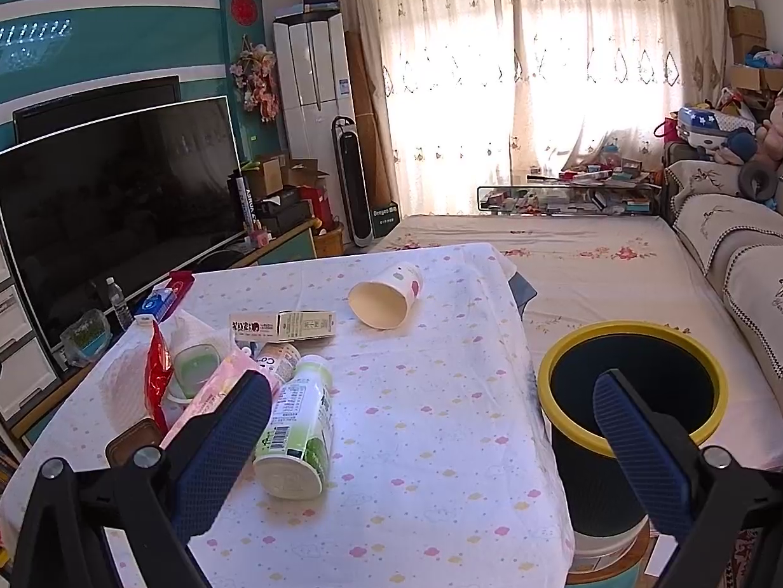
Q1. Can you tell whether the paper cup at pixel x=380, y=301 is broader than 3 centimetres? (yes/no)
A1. yes

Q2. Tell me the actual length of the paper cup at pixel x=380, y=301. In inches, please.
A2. 3.6 inches

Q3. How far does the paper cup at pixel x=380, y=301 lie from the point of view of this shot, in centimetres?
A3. 46.7 centimetres

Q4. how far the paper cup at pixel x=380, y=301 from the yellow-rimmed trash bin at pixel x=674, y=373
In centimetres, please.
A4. 40.0 centimetres

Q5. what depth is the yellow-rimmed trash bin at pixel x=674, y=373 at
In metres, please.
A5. 0.437 metres

